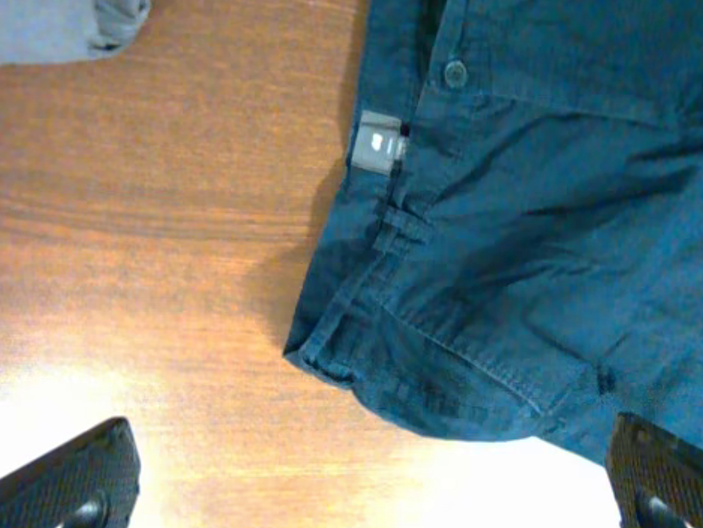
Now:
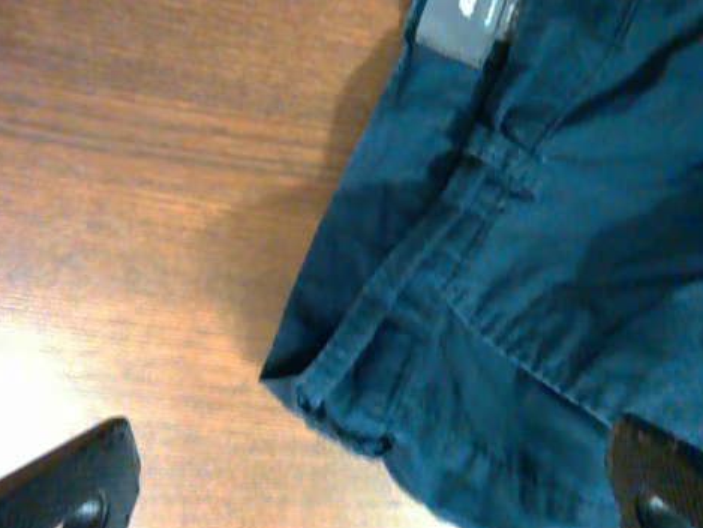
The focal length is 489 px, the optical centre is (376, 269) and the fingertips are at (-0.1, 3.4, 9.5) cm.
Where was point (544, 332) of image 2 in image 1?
[436, 316]
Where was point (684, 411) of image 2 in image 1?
[514, 352]
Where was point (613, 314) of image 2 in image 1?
[474, 302]
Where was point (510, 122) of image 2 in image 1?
[407, 202]
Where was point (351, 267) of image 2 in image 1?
[327, 289]
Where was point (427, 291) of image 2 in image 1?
[368, 298]
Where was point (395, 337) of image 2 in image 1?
[351, 324]
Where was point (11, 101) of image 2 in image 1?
[143, 218]
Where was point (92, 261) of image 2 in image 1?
[187, 297]
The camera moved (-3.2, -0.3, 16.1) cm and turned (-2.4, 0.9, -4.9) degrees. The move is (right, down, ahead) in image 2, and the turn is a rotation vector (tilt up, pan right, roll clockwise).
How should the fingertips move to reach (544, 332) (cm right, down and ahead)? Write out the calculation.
In image 1: (436, 316)
Lens distortion: small
With the camera's turn undone = (436, 316) rotated by (2.4, -0.9, 4.9) degrees = (425, 300)
Parallax in x = 425 - 544 = -119 px
Pixels from centre = 425 - 376 = 49 px
Depth = (focal length * move right - pixels from centre * move ahead) / parallax = (489 * (-3.2) - 49 * 16.1) / (-119) = (-1564.8 - 788.9) / (-119) = -2353.7 / (-119) = 19.8 cm
Right of the camera = (x - centre x) * depth / focal length = (544 - 376) * 19.8 / 489 = 6.8 cm
Down from the camera = (y - centre y) * depth / focal length = (332 - 269) * 19.8 / 489 = 2.6 cm
From the fingertips = (right, down, depth) - fingertips = (6.8, 2.6, 19.8) - (-0.1, 3.4, 9.5) = (6.9, -0.8, 10.3) cm
If I closed now, would that point be between the fingertips? no
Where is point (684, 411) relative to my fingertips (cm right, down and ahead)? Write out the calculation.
In image 1: (514, 352)
Lens distortion: small
With the camera's turn undone = (514, 352) rotated by (2.4, -0.9, 4.9) degrees = (498, 342)
Parallax in x = 498 - 684 = -186 px
Pixels from centre = 498 - 376 = 122 px
Depth = (focal length * move right - pixels from centre * move ahead) / parallax = (489 * (-3.2) - 122 * 16.1) / (-186) = (-1564.8 - 1964.2) / (-186) = -3529 / (-186) = 19.0 cm
Right of the camera: about 12.2 cm
Down from the camera: about 5.6 cm
From the fingertips = (right, down, depth) - fingertips = (12.2, 5.6, 19.0) - (-0.1, 3.4, 9.5) = (12.3, 2.2, 9.5) cm
If I closed now, would that point be between the fingertips? no
